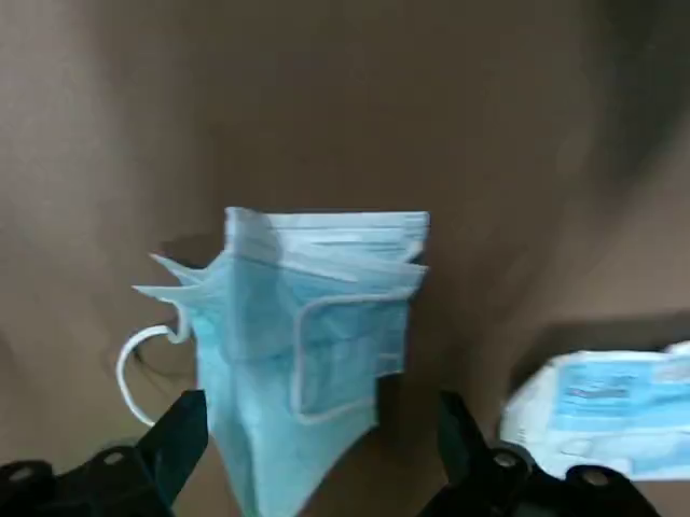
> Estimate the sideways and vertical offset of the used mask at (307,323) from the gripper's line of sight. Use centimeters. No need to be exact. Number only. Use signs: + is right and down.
(-1, -2)
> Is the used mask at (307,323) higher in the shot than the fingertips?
yes
